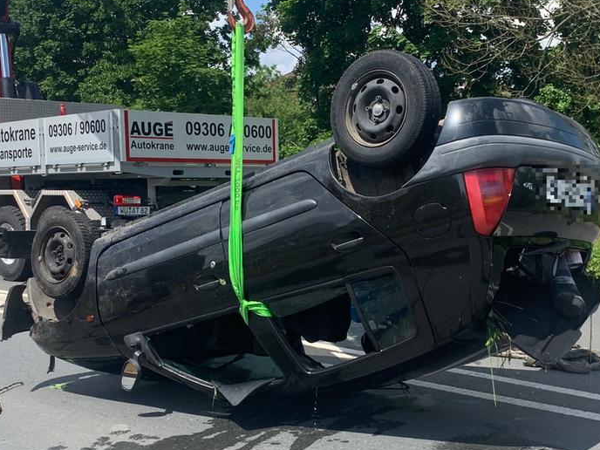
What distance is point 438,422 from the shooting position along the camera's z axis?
564 cm

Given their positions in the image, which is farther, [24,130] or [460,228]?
[24,130]

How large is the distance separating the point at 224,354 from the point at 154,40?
1713cm

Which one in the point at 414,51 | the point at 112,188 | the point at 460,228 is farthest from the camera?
the point at 414,51

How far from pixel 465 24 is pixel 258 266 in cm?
1519

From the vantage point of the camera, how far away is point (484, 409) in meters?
5.91

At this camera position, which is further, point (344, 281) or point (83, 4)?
point (83, 4)

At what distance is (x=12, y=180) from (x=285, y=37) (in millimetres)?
11747

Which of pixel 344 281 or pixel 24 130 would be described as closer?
pixel 344 281

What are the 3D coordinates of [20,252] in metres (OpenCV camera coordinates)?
(-2.15, 0.21, 6.85)

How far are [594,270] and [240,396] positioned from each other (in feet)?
26.3

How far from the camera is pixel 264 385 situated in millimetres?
5492

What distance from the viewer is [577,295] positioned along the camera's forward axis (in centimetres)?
499

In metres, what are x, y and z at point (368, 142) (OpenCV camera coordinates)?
(0.36, -0.44, 4.75)

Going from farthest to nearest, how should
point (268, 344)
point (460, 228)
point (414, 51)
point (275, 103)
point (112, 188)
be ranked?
point (275, 103)
point (414, 51)
point (112, 188)
point (268, 344)
point (460, 228)

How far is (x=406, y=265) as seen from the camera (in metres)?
4.74

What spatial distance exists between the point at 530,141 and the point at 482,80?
16.8m

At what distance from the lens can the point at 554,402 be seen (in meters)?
6.03

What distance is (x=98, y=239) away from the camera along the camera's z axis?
19.9ft

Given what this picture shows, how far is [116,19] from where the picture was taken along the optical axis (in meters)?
30.8

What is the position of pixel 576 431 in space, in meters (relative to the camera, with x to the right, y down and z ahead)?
(1.67, 1.25, 5.39)

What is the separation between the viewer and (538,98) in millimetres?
19342

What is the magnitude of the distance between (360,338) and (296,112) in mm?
22166
